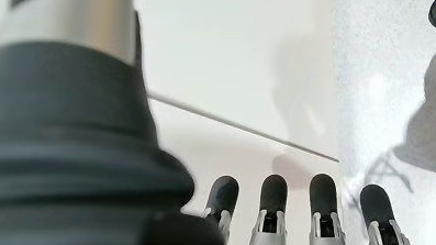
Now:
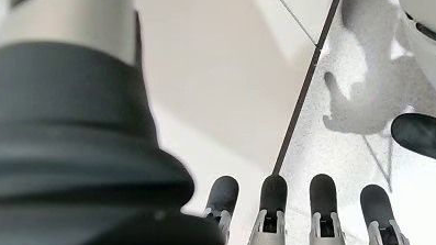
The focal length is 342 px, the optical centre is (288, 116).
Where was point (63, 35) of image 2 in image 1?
on the gripper
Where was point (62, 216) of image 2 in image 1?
on the gripper
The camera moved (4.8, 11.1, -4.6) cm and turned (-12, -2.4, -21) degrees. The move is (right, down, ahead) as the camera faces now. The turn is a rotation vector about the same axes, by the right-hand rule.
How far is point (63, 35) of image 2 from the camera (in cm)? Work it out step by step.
Match in image 1: it moves with the camera, so can't triangulate
Depth: about 5.9 cm
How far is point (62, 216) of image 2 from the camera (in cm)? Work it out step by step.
Match in image 1: it moves with the camera, so can't triangulate
Depth: about 4.9 cm
